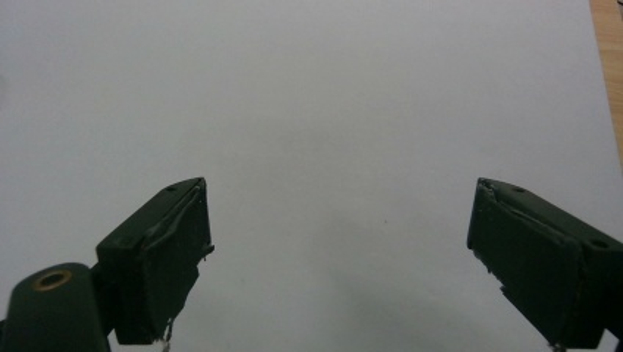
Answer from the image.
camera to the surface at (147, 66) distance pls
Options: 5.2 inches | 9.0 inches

9.0 inches

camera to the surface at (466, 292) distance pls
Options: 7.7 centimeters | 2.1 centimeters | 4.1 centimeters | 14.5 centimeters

14.5 centimeters

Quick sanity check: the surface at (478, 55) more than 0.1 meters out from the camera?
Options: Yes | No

Yes

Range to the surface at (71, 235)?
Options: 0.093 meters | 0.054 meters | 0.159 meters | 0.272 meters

0.159 meters

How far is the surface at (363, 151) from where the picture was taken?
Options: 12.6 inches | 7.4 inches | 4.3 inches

7.4 inches

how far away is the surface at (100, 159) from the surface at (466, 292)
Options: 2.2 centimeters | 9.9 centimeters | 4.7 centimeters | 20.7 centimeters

20.7 centimeters

